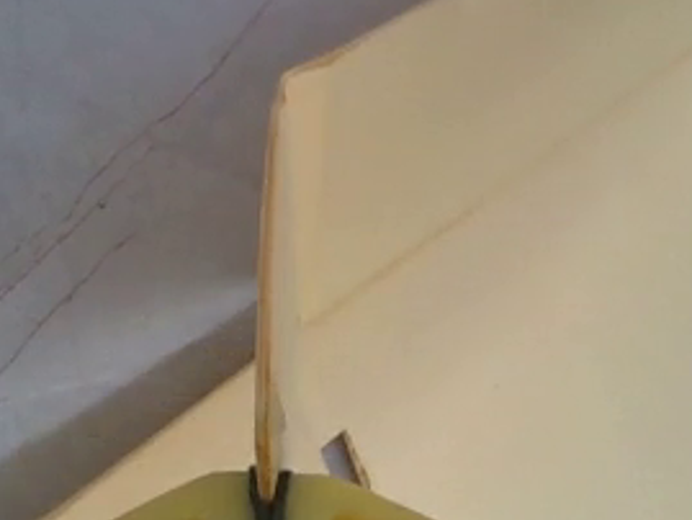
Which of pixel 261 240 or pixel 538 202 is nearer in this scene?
pixel 261 240

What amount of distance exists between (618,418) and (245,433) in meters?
0.08

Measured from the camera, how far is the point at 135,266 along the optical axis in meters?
0.12

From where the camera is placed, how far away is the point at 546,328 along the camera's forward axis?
0.576 ft

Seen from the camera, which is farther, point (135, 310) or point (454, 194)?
point (454, 194)

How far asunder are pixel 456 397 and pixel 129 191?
67 mm

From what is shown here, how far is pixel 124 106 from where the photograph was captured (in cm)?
12.1

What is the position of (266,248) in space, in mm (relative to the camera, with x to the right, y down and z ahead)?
(-10, -2, 131)

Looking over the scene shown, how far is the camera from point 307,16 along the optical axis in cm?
13.7

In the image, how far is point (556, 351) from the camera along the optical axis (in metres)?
0.18

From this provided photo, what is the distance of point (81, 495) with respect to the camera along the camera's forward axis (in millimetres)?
123

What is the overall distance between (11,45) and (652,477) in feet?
0.48

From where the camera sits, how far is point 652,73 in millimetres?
188

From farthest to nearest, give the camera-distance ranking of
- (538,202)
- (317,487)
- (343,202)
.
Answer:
(538,202)
(343,202)
(317,487)

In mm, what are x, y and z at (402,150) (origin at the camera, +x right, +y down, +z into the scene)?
(8, -16, 149)

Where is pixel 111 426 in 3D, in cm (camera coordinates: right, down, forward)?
(-2.9, 2.0, 12.5)

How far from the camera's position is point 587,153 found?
0.18 m

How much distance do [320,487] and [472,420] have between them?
82mm

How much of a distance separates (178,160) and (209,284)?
0.02 m

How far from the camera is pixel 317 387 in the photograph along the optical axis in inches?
5.68

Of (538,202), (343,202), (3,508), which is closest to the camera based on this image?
(3,508)

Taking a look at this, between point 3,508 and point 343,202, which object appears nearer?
point 3,508
